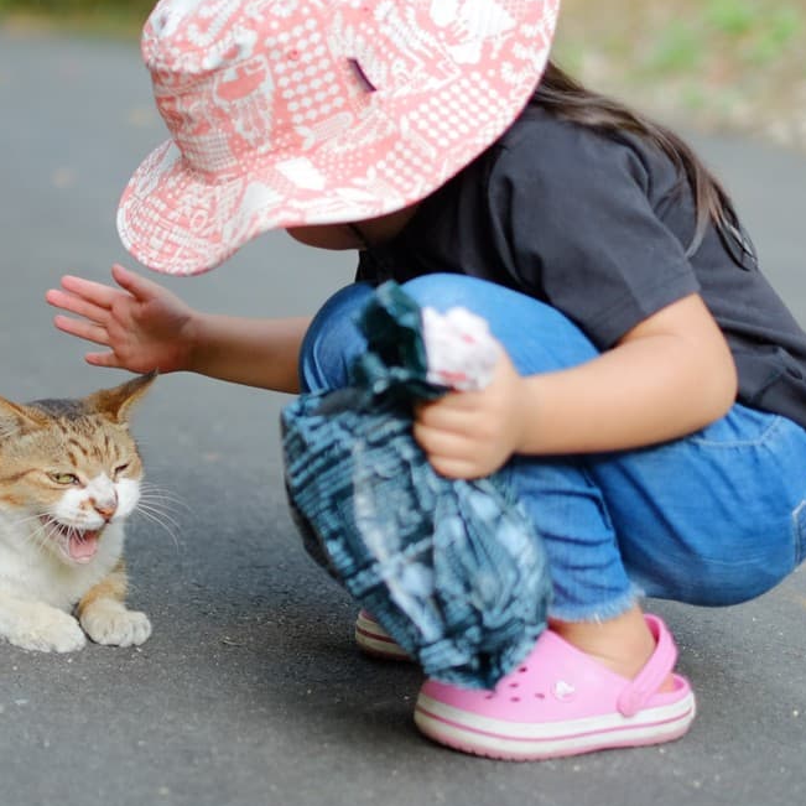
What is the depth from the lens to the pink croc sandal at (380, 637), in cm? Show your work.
Edge pixels: (358, 612), (406, 661)
True size across the line of sight ≈ 11.9 cm
Size in pixels = √((406 − 358)² + (661 − 612)²) = 69 px
Focal length ≈ 1560 px
Depth = focal length × true size / size in pixels = 1560 × 11.9 / 69 = 269.0 cm
